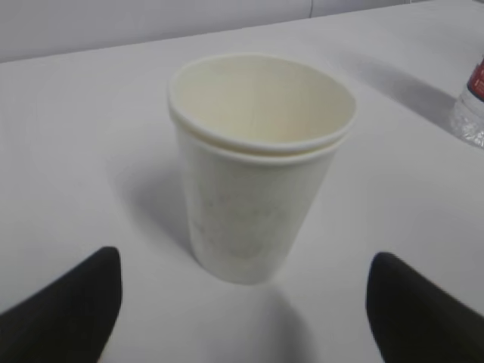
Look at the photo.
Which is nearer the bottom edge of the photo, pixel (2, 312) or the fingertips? pixel (2, 312)
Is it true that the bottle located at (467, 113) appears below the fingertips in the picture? no
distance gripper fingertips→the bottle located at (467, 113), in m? 0.261
